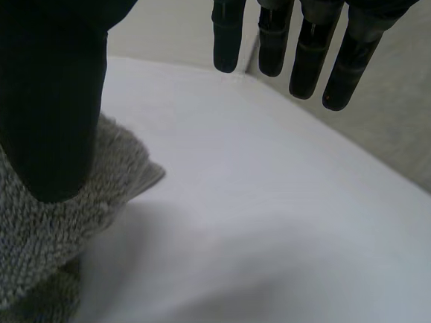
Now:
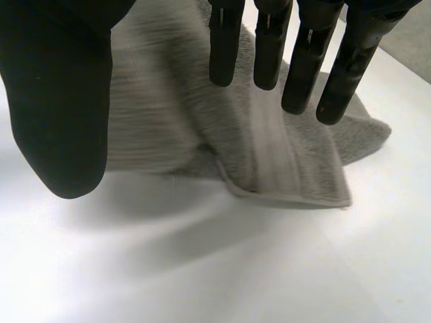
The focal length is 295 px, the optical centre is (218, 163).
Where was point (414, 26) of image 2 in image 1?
[366, 112]
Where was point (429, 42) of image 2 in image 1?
[382, 126]
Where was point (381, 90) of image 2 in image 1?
[331, 177]
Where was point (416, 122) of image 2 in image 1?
[368, 213]
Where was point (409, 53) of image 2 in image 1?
[365, 138]
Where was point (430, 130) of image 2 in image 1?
[385, 223]
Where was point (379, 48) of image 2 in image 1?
[336, 133]
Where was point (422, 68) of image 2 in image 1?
[380, 152]
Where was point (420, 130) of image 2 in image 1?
[372, 223]
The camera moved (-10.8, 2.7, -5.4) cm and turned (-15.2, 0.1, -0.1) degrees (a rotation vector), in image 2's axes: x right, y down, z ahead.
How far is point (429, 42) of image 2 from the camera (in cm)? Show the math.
In image 1: (382, 126)
Lens distortion: small
Without the rotation = (382, 126) rotated by (15.2, -0.1, 0.1) degrees = (393, 42)
Parallax in x = 393 − 429 = -36 px
Pixels from centre = 393 − 218 = 175 px
Depth = (focal length × move right − pixels from centre × move ahead) / parallax = (295 × (-10.8) − 175 × (-5.4)) / (-36) = (-3186 − (-945)) / (-36) = -2241 / (-36) = 62.2 cm
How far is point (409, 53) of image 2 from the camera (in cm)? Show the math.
In image 1: (365, 138)
Lens distortion: small
Without the rotation = (365, 138) rotated by (15.2, -0.1, 0.1) degrees = (373, 56)
Parallax in x = 373 − 409 = -36 px
Pixels from centre = 373 − 218 = 155 px
Depth = (focal length × move right − pixels from centre × move ahead) / parallax = (295 × (-10.8) − 155 × (-5.4)) / (-36) = (-3186 − (-837)) / (-36) = -2349 / (-36) = 65.2 cm
